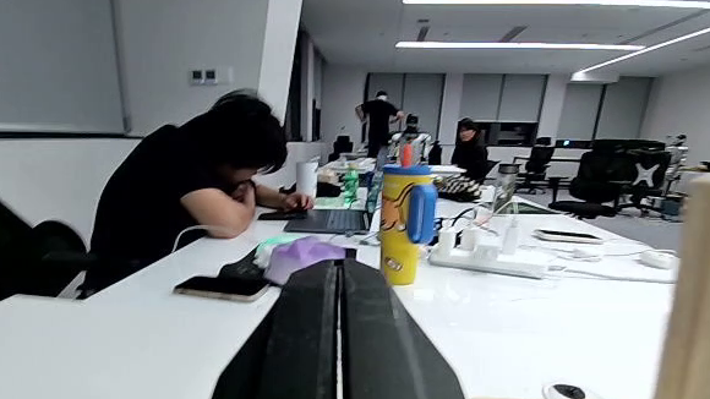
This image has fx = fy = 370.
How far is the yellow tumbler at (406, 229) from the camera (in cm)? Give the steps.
Real span ≈ 20.8 cm
Endpoints: (403, 284), (411, 166)
Apparent span = √((411 - 403)² + (284 - 166)²) = 118 px
Depth = focal length · real span / apparent span = 370 · 20.8 / 118 = 65.2 cm
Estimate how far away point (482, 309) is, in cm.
58.3
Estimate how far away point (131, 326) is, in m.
0.489
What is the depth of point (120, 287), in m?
0.609
